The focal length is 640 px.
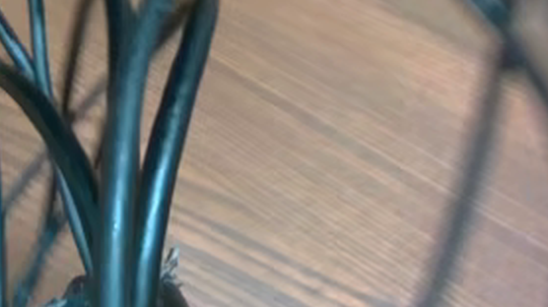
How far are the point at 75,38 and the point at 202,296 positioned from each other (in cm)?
19.3

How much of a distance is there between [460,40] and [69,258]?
35.9 cm

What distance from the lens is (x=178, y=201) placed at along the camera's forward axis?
358 millimetres

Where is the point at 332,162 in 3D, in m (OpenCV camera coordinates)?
(0.033, 0.005, 0.414)

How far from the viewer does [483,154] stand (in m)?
0.46

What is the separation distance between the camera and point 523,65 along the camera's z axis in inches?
20.94

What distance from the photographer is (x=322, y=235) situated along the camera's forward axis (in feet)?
1.24

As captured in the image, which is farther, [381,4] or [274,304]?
[381,4]

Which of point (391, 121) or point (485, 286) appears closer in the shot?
point (485, 286)

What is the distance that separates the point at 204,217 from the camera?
358 millimetres

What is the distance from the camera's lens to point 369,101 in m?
0.46

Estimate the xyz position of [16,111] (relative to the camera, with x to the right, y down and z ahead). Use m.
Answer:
(-0.151, -0.024, 0.357)

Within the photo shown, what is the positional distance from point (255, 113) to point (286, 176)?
50mm

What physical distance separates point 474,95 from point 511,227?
0.11m

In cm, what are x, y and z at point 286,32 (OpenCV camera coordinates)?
(0.8, -9.0, 47.9)

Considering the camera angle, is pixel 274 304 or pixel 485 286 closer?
pixel 274 304

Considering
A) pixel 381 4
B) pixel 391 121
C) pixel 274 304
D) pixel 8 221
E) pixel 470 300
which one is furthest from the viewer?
pixel 381 4

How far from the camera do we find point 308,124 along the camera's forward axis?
1.405 ft

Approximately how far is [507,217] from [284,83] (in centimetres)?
15.8

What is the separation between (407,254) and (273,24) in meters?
0.19

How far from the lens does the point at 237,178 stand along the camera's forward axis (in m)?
0.38

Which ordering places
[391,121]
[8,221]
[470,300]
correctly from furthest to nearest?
1. [391,121]
2. [470,300]
3. [8,221]

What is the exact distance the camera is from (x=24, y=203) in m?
0.33
